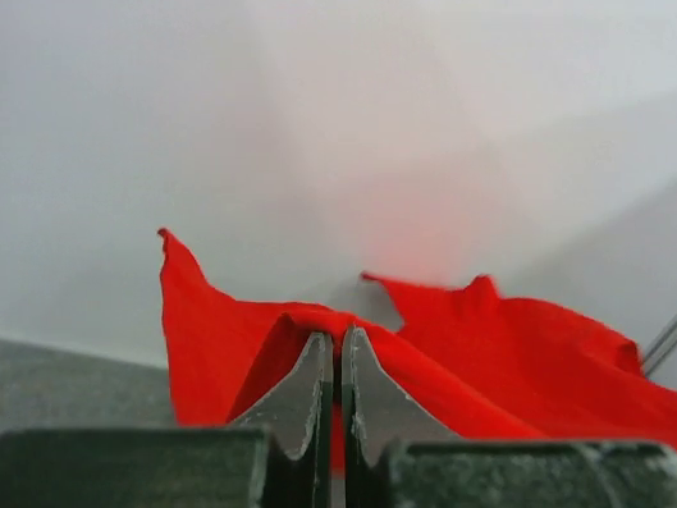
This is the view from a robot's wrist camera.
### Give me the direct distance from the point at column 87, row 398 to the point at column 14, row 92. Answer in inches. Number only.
15.4

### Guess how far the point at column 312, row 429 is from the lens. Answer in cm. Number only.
7.6

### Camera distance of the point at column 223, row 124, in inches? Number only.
25.2

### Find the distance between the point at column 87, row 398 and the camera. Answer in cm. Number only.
66.8

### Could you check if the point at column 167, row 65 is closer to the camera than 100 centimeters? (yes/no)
Yes

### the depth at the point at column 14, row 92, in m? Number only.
0.588

